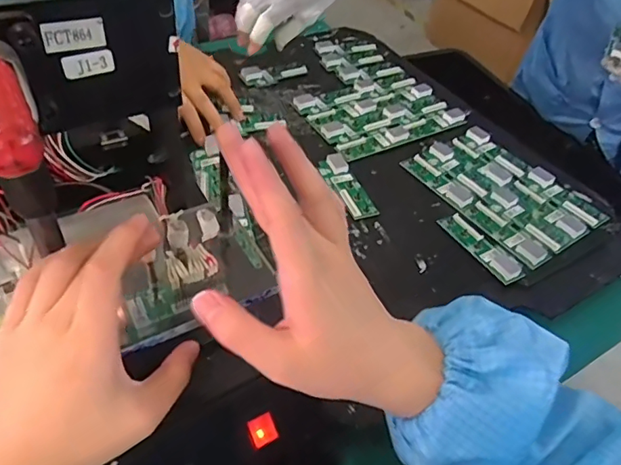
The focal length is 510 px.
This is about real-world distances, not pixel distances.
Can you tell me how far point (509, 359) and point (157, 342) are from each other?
0.209 meters

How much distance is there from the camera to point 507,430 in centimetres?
26.6

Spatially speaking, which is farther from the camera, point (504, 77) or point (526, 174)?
point (504, 77)

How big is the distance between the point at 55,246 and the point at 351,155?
39.4cm

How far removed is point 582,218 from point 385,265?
0.239 m

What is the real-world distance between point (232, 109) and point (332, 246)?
0.414 meters

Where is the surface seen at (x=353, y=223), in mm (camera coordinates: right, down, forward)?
(47, -10, 549)

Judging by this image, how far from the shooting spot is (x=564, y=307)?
0.505 meters

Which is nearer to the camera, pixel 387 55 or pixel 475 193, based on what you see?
pixel 475 193

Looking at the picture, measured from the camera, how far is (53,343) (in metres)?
0.254

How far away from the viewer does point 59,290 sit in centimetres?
26.2

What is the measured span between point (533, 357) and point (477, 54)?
97.99 inches

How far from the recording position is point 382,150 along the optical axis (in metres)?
0.640

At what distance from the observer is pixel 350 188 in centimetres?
57.9

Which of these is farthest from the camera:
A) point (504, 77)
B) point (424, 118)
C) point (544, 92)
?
point (504, 77)

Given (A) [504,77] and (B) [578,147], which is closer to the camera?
(B) [578,147]

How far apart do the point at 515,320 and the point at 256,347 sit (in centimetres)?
15.4

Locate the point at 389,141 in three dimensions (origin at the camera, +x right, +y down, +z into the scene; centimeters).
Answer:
(10.0, -11.6, 65.0)

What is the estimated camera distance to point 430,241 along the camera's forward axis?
0.537 metres

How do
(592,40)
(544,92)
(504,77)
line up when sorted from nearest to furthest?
(592,40), (544,92), (504,77)

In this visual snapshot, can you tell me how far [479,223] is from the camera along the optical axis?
0.563m

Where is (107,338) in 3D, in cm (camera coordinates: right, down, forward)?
(-10.3, 5.4, 25.8)

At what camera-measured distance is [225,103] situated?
0.638m
